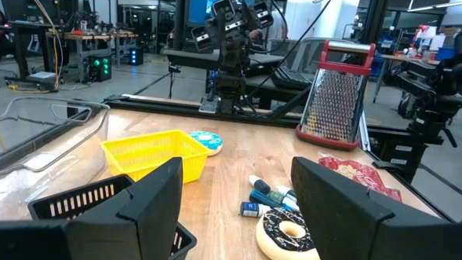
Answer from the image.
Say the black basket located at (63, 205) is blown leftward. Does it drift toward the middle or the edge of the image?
the edge
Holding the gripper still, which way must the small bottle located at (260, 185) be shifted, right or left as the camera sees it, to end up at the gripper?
left
